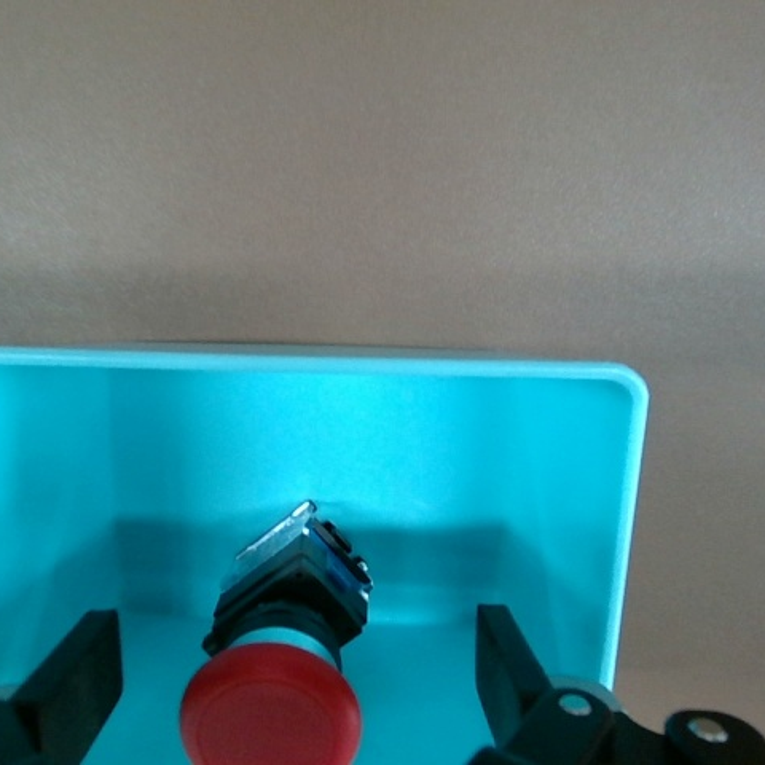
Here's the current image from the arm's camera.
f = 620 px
**Suppose the image were accidentally flipped top-to-bottom. On which side of centre would the smooth cyan plastic tray at (109, 477) then be, right or left?**
left

**Would it be wrong to say the red button at (265, 705) is in the right half of the picture?**
yes

